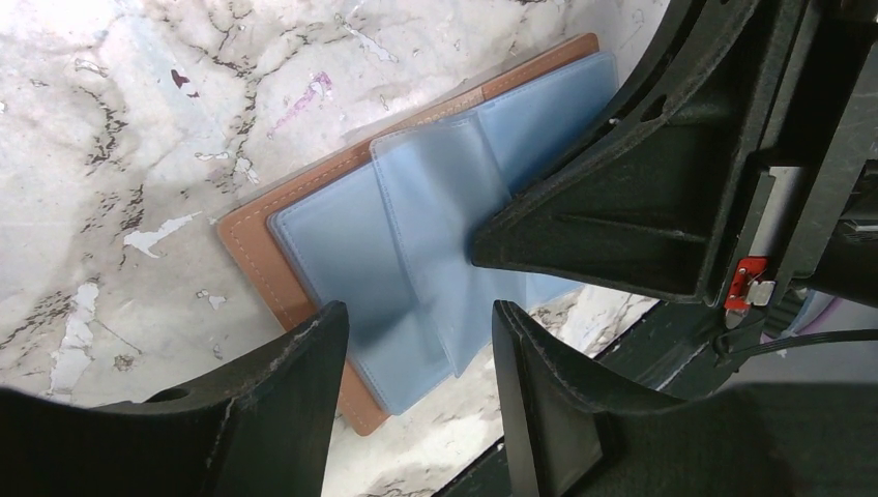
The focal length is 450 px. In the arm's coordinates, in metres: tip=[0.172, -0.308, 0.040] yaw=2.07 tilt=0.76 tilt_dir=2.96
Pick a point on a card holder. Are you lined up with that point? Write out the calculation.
Card holder: at (370, 237)
Spot straight below the gripper: (396, 291)
Gap right in the picture: about -0.008 m
Gap up in the picture: about 0.021 m
Picture right, in the arm's axes = (cos(yaw), sin(yaw)) = (cos(2.07), sin(2.07)) = (-0.479, 0.878)
Picture up, in the arm's axes = (-sin(yaw), cos(yaw)) = (-0.878, -0.479)
Move = gap right * picture right + gap up * picture up = -0.008 * (-0.479, 0.878) + 0.021 * (-0.878, -0.479) = (-0.015, -0.017) m
Goal = tip + move = (0.172, -0.308) + (-0.015, -0.017) = (0.157, -0.325) m
Length of the move = sqrt((-0.015)^2 + (-0.017)^2) = 0.023 m
Lined up (within 0.02 m)? 0.023 >= 0.02, so no
